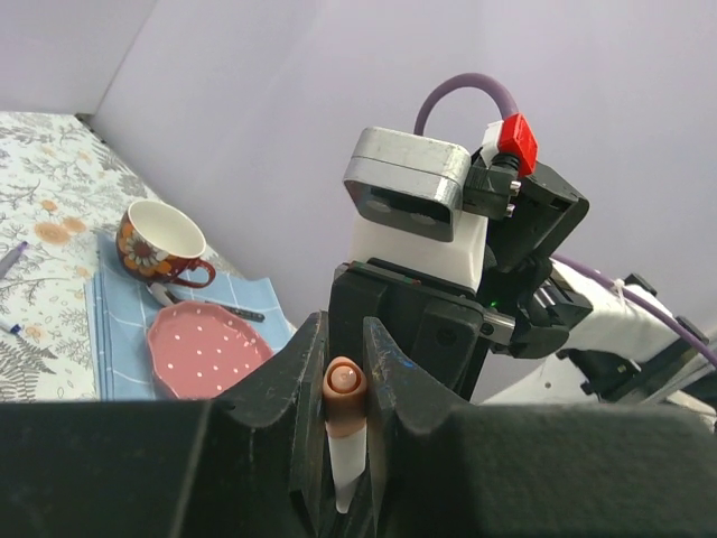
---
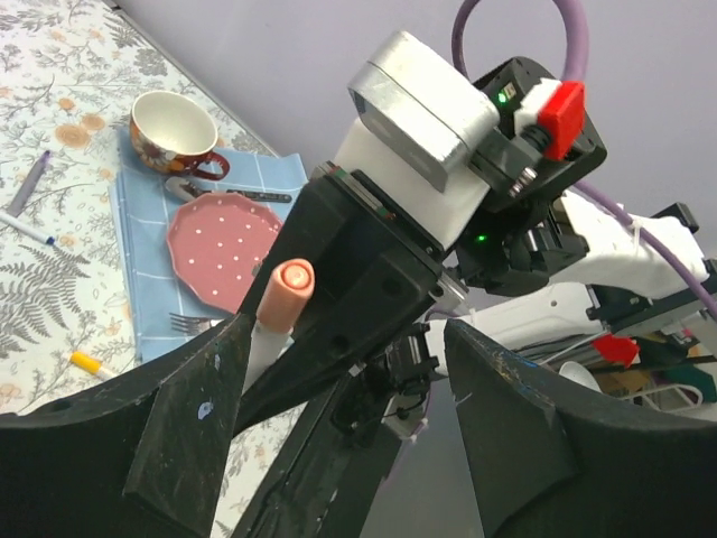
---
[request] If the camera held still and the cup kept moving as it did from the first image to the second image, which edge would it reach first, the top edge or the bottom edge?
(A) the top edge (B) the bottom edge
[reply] A
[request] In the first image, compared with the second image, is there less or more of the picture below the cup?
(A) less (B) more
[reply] A
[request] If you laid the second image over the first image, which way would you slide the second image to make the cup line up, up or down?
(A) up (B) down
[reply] B
